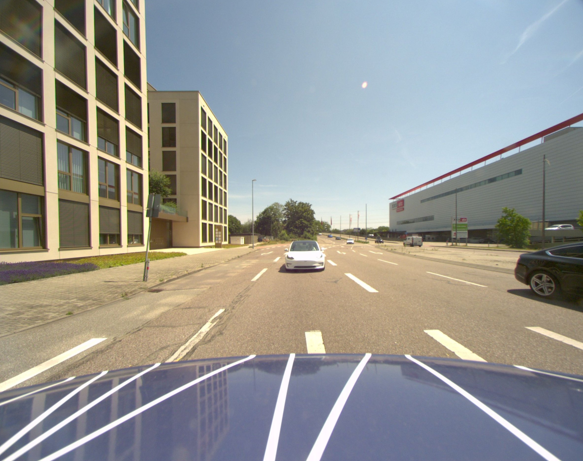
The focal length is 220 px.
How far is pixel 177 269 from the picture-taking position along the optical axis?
12776 millimetres

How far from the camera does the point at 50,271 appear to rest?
32.4 ft

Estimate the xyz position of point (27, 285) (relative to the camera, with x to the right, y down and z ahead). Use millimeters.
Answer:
(-9624, 2033, 8178)

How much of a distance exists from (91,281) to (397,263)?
1542 centimetres

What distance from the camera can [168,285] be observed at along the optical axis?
898cm

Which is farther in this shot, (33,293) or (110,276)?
(110,276)

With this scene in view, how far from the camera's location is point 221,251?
2822 centimetres

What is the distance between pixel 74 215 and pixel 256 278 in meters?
13.7

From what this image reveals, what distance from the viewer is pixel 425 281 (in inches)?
319

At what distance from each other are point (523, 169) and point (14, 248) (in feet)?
332

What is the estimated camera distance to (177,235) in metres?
33.3

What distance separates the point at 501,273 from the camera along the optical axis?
30.0 feet

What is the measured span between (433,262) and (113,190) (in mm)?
27572

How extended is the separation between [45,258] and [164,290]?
10071 mm

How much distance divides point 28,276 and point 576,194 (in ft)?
297

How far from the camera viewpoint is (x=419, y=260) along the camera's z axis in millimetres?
15117

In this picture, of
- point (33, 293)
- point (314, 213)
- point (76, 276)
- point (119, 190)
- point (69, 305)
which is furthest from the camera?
point (314, 213)

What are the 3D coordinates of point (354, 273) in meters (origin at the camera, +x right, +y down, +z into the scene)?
(2.85, 1.95, 10.03)

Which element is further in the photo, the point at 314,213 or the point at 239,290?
the point at 314,213

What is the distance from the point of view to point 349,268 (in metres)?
11.9

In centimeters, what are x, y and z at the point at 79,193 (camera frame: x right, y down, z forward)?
(-1416, -243, 1526)

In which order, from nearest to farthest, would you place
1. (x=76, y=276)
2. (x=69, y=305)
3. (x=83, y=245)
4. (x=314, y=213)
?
(x=69, y=305)
(x=76, y=276)
(x=83, y=245)
(x=314, y=213)

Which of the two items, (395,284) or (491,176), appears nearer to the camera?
(395,284)
